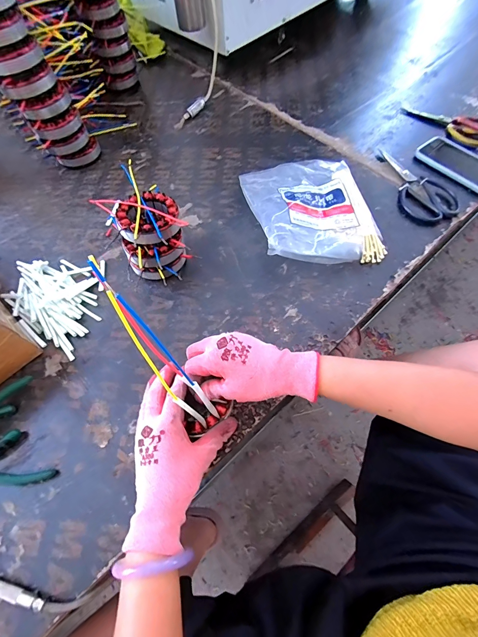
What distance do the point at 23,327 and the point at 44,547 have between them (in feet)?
0.916

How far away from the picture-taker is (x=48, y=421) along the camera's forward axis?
0.379 metres

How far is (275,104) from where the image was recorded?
2.238 feet

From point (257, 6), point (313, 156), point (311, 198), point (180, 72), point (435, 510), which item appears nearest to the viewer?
point (435, 510)

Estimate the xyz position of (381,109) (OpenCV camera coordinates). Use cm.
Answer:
(32.3, -47.3, 68.2)

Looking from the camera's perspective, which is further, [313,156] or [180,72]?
[180,72]

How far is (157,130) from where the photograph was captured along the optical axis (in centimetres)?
66.2

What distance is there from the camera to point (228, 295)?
18.10 inches

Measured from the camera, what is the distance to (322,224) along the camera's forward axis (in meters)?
0.486

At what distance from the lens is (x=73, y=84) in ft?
2.243

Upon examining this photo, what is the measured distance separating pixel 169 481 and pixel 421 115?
2.761 feet

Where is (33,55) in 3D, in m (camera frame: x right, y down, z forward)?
(-0.323, -0.413, 0.472)

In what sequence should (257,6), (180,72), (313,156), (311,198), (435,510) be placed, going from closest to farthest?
(435,510) → (311,198) → (313,156) → (257,6) → (180,72)

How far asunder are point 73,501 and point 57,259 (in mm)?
366

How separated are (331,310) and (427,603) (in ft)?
1.119

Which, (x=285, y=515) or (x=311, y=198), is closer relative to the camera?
(x=311, y=198)

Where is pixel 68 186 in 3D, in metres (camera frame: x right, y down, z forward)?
(-0.333, -0.258, 0.588)

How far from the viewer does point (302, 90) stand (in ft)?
2.344

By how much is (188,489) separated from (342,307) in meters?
0.313

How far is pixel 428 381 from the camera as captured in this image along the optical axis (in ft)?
0.897

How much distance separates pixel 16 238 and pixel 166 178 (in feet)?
0.946

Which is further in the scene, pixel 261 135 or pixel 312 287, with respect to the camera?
pixel 261 135

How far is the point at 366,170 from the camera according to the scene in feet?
1.873
